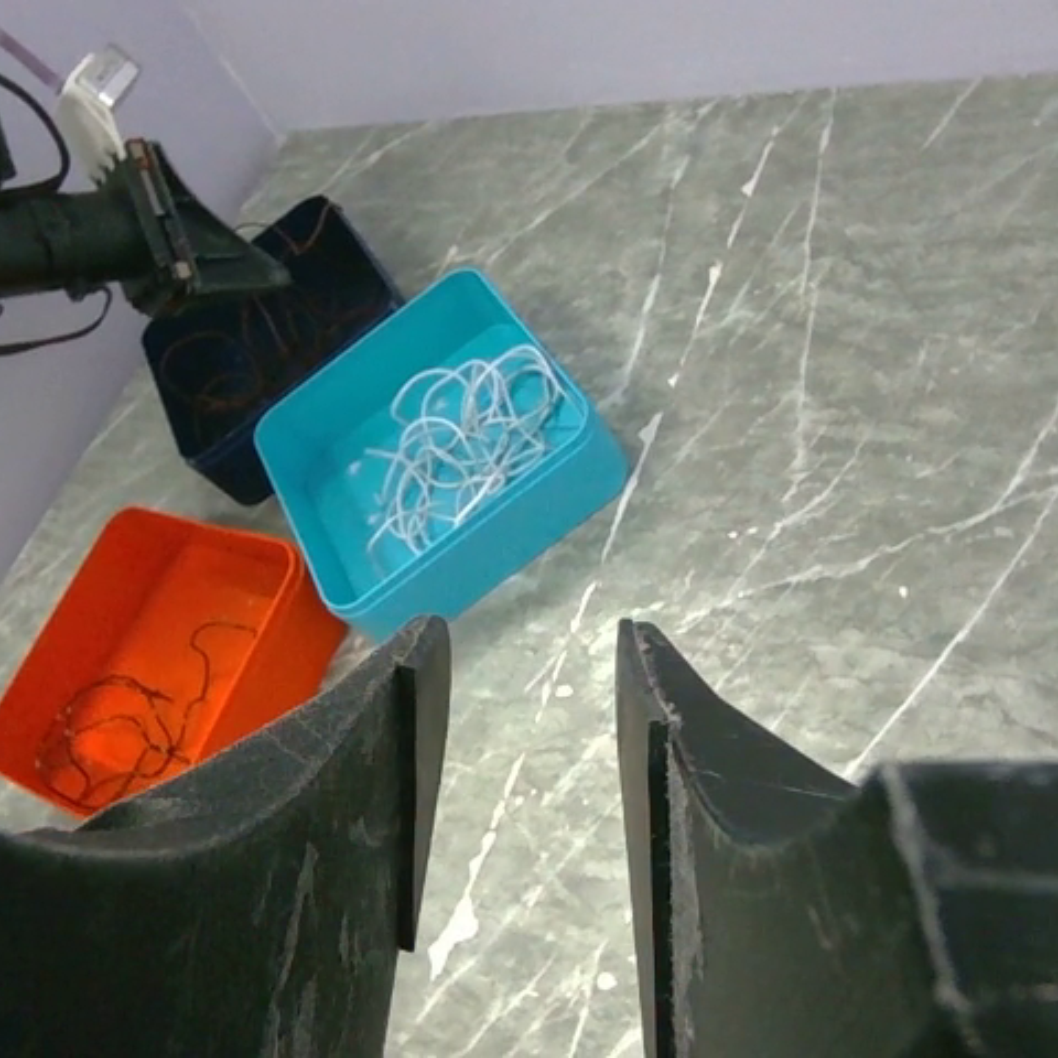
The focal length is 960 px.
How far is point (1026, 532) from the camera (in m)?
0.447
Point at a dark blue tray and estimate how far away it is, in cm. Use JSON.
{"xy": [236, 351], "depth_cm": 76.7}
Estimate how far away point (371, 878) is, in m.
0.094
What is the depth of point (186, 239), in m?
0.610
